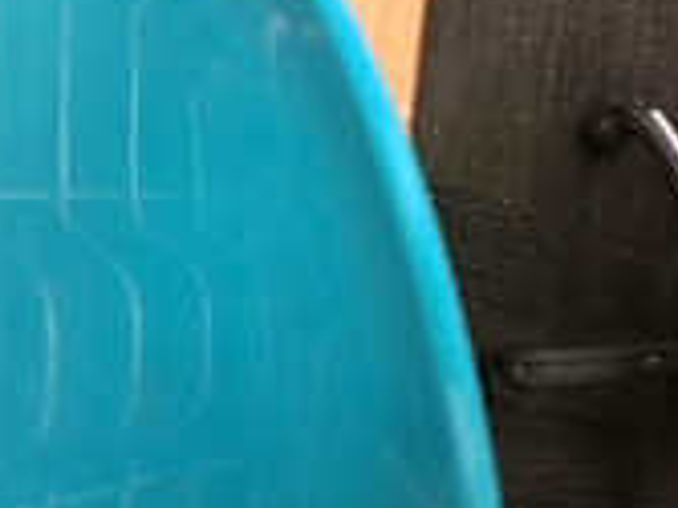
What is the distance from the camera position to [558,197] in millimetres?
1525

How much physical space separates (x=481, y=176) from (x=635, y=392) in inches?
14.04

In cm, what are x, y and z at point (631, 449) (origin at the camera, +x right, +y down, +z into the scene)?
(36.9, 24.6, 155.7)

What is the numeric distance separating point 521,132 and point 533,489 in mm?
427

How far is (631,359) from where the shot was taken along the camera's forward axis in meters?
1.395

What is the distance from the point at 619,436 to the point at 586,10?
21.33 inches

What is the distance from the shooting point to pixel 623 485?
1.548m

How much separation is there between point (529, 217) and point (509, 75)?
0.174 m

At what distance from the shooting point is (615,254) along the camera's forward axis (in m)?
1.578

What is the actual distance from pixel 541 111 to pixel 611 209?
6.52 inches

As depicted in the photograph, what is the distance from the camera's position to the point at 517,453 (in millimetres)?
1447

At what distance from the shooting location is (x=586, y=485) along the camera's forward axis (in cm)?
151.0

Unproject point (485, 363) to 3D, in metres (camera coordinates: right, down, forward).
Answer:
(0.170, 0.128, 1.440)

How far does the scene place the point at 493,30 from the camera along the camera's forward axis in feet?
4.847

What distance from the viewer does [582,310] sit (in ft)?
5.050

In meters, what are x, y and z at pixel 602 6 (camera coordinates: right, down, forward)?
(0.341, -0.320, 1.587)

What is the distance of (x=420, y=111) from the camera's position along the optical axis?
1.406m
